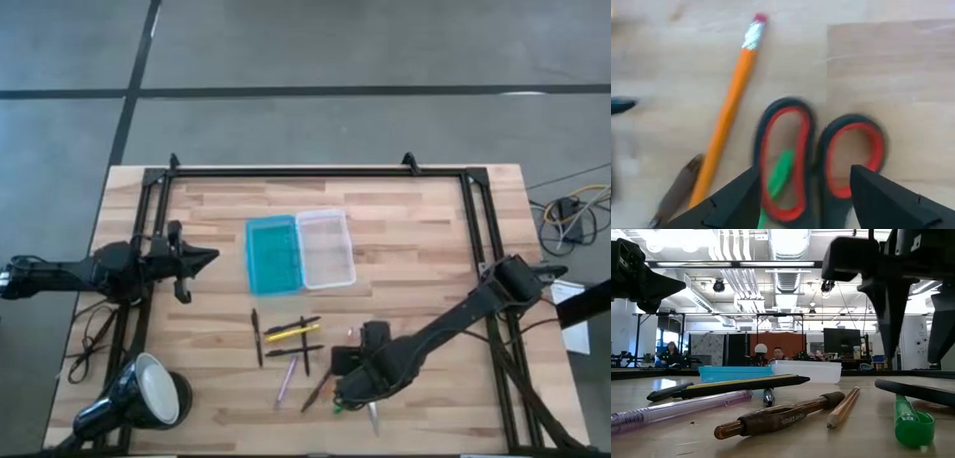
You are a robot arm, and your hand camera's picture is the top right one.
In the photo, the red-handled scissors near (825, 169) is found to the right of the gripper.
The camera is separated from the red-handled scissors near (825, 169) by one hundred forty-seven millimetres.
